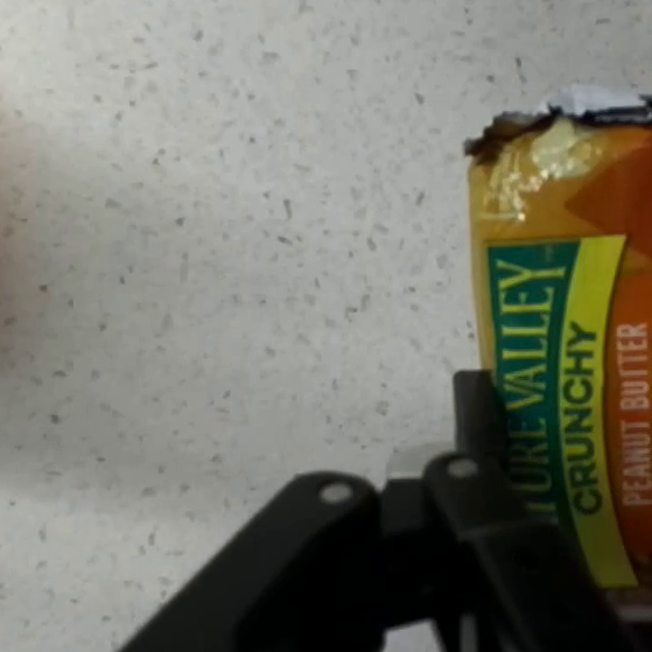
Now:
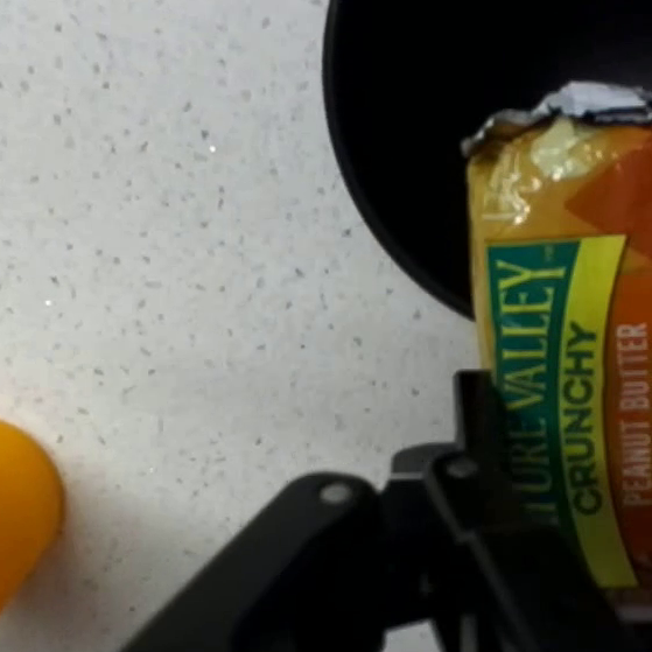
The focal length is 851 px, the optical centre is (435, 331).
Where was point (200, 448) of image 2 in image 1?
[122, 50]
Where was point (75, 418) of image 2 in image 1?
out of view
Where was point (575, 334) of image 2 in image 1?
moved
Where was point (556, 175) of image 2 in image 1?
moved
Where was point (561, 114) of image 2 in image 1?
moved
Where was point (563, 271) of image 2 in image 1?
moved
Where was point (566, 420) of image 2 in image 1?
moved
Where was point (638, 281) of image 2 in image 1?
moved
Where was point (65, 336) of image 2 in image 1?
out of view
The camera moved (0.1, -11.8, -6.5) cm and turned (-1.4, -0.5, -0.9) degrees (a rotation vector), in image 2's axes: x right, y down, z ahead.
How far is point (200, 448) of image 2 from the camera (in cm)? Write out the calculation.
Match in image 1: (122, 50)
Lens distortion: small
Corrected for the turn = (122, 50) rotated by (1.4, 0.5, 0.9) degrees = (132, 23)
Disparity in y = 23 - 448 = -425 px
Pixels from centre = 23 - 331 = -308 px
Depth = (focal length · move down - pixels from centre · move ahead) / disparity = (851 · (-11.8) - (-308) · (-6.5)) / (-425) = (-10041.8 - 2002) / (-425) = -12043.8 / (-425) = 28.3 cm
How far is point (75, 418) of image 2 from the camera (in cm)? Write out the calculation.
Match in image 1: out of view, so can't triangulate
Estimated depth ≈ 28.5 cm
